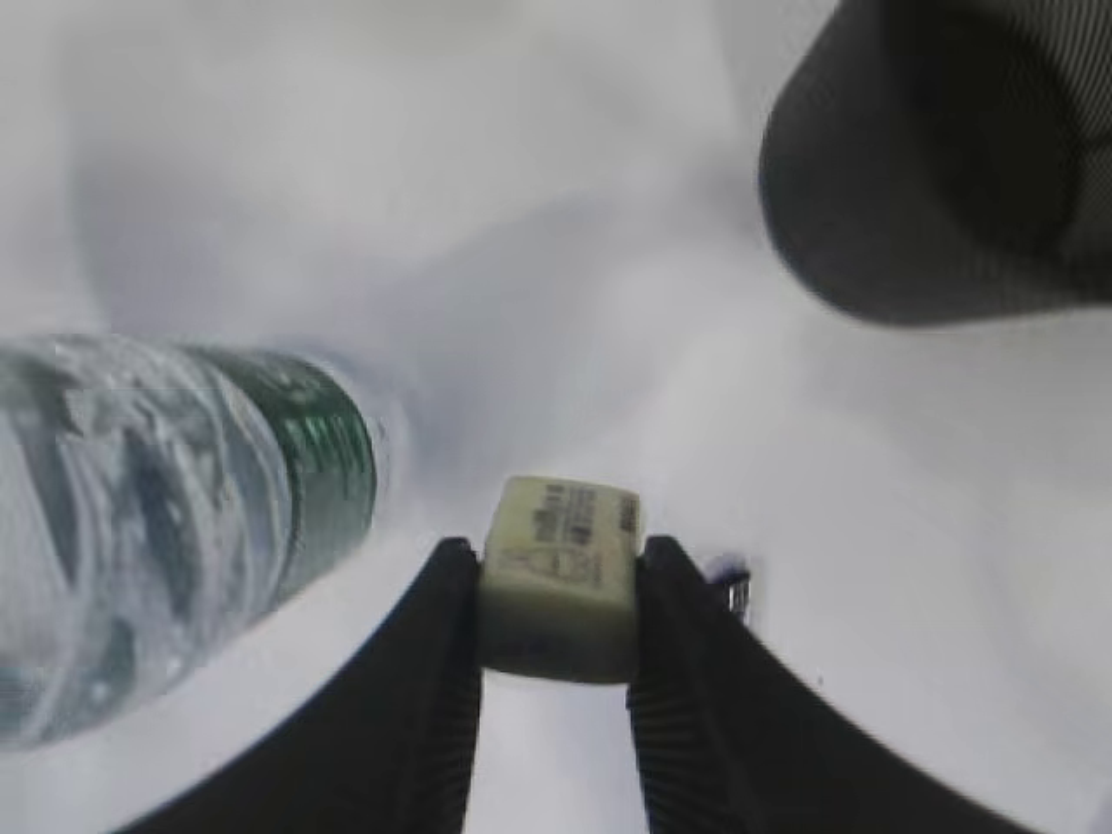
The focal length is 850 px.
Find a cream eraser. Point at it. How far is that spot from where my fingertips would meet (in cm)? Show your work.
Where the fingertips would meet: pixel (551, 562), depth ≈ 12.1 cm
Cream eraser: pixel (562, 572), depth ≈ 10.7 cm
Ahead = object depth - fingertip depth = 10.7 - 12.1 = -1.4 cm
Right of the fingertips ≈ 0.2 cm
Down from the fingertips ≈ -0.2 cm
Straight-line distance = √(ahead² + right² + down²) = √((-1.4)² + 0.2² + (-0.2)²) = 1.4 cm
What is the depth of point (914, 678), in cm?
22.8
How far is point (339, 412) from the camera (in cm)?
19.0
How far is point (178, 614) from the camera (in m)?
0.119
